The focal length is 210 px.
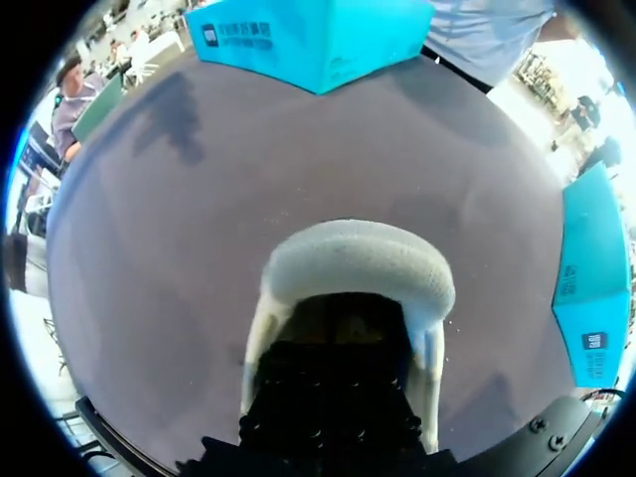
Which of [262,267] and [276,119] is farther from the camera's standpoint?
[276,119]

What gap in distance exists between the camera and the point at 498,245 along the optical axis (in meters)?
0.167

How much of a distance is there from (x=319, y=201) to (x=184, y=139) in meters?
0.187

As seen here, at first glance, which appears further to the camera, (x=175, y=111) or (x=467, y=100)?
(x=467, y=100)

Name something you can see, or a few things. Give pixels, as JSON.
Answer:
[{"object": "padded heel collar", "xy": [353, 260]}]

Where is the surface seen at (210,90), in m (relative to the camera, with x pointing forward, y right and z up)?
(0.206, -0.179, 0.226)

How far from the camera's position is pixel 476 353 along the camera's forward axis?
13.8 centimetres

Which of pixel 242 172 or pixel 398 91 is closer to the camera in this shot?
pixel 242 172

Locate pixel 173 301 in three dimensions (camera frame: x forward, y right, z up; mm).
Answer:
(134, -133, -48)

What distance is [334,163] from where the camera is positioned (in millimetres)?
175

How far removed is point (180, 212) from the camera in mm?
155

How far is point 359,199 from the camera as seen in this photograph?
0.167 meters

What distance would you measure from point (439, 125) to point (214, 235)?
10.78 inches

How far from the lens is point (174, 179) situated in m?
0.164

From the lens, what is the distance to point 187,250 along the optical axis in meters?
0.146

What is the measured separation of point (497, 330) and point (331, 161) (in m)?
0.228

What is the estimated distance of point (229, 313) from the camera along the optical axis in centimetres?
13.7

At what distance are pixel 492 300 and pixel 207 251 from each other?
0.847 feet
